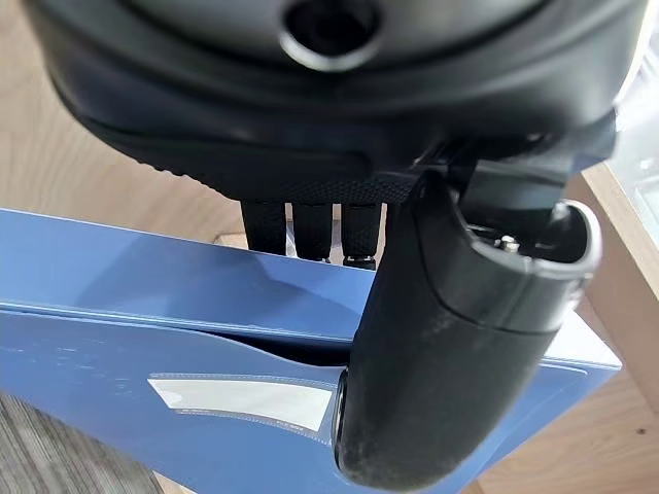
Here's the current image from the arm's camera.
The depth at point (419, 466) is 0.08 m.
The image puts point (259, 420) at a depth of 0.14 m.
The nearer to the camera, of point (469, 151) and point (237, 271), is point (469, 151).
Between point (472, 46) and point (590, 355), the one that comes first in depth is point (472, 46).
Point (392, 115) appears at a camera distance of 0.05 m.
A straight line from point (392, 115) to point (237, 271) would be 0.08 m long.
